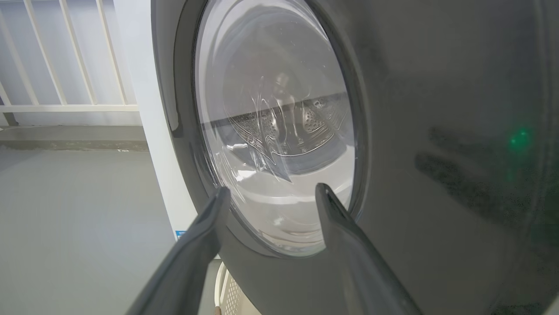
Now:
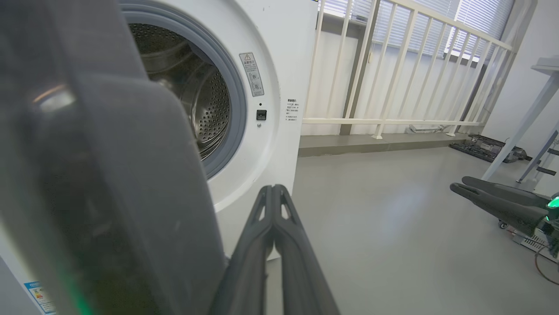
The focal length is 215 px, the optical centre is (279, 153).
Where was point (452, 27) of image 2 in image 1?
out of view
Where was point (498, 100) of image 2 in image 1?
out of view
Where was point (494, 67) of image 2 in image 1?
out of view
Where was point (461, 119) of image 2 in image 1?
out of view
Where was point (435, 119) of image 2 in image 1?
out of view
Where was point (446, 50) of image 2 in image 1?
out of view
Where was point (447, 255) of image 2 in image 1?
out of view
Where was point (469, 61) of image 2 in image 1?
out of view
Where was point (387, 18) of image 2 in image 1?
out of view
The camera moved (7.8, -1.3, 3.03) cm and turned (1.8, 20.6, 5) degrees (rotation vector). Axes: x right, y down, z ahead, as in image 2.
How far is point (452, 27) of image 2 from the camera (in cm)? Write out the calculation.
Same point in image 1: out of view, so can't triangulate
Estimated depth: about 138.2 cm
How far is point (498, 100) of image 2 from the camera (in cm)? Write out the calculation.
Same point in image 1: out of view, so can't triangulate
Estimated depth: about 168.0 cm
